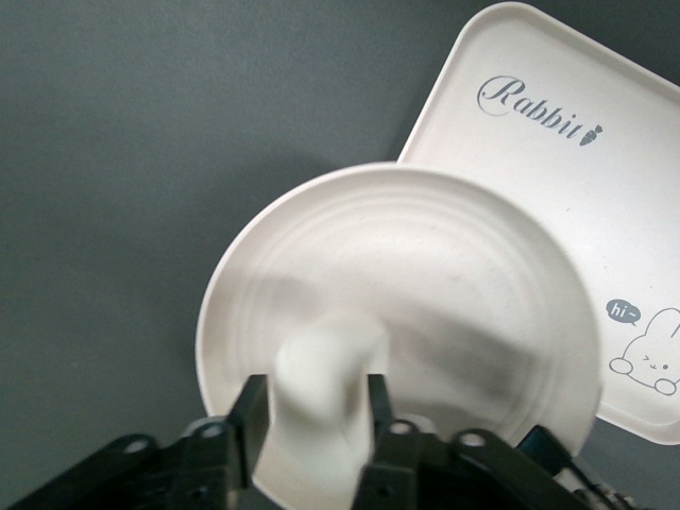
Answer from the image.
In the photo, the plate @ (446, 276) is found to the right of the gripper.
The off-white bun @ (324, 361) lies roughly 3.2 cm from the fingertips.
The along-axis distance from the fingertips to the plate @ (446, 276) works out to 5.9 cm.
